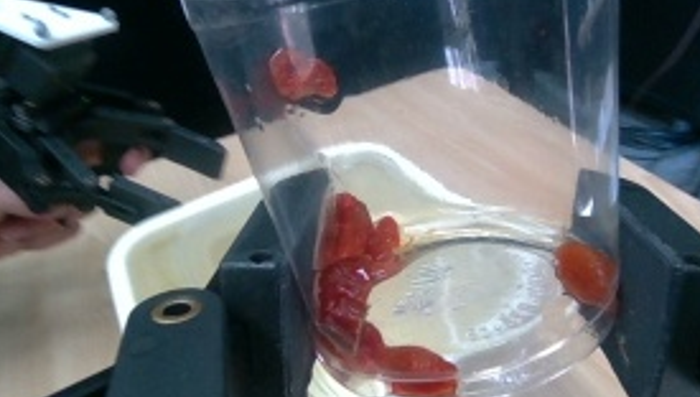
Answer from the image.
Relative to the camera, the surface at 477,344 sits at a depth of 0.076 meters.
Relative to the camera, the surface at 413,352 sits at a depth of 0.077 meters.
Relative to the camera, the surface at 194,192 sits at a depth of 0.571 meters.
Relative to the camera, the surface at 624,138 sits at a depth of 1.593 meters.
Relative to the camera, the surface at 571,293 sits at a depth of 0.075 meters.
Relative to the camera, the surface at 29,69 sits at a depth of 0.315 meters.
